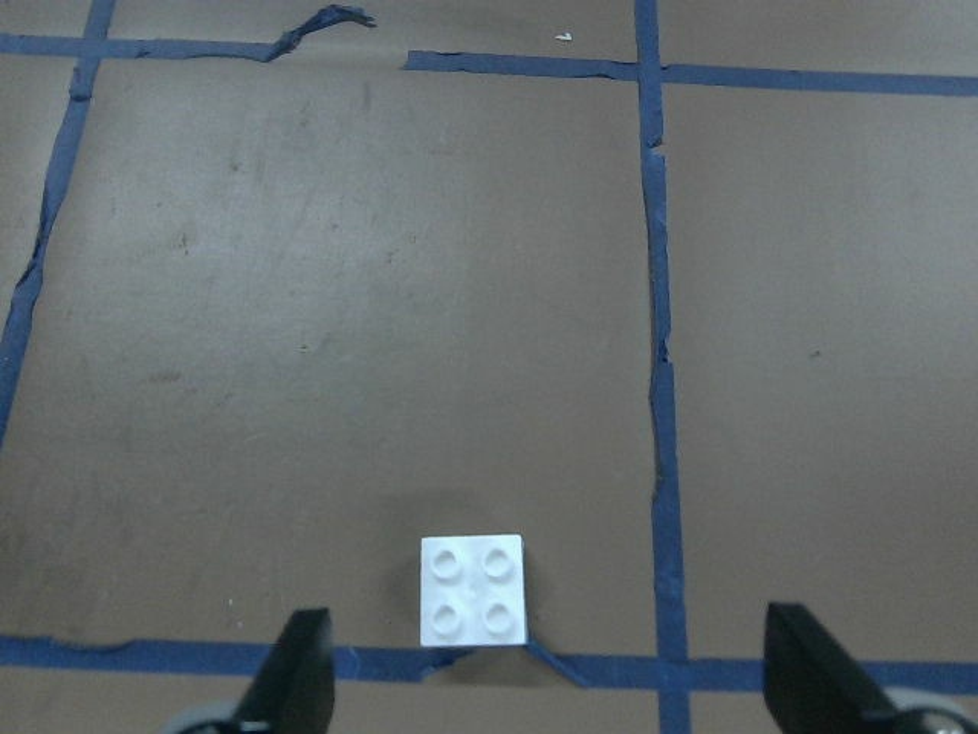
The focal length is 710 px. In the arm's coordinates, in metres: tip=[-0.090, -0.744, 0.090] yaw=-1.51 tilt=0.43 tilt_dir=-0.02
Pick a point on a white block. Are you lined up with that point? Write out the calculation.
White block: at (474, 600)
Where the gripper would land: (527, 623)
Error right in the picture ≈ -0.016 m
Error up in the picture ≈ 0.007 m
Picture right, in the arm's axes = (cos(yaw), sin(yaw)) = (cos(-1.51), sin(-1.51)) = (0.061, -0.998)
Picture up, in the arm's axes = (-sin(yaw), cos(yaw)) = (0.998, 0.061)
Move = error right × picture right + error up × picture up = -0.016 × (0.061, -0.998) + 0.007 × (0.998, 0.061) = (0.006, 0.016) m
New position = tip + move = (-0.090, -0.744) + (0.006, 0.016) = (-0.084, -0.728) m
Length of the move = √(0.006² + 0.016²) = 0.017 m
Lined up (within 0.02 m)? 0.017 < 0.02, so yes
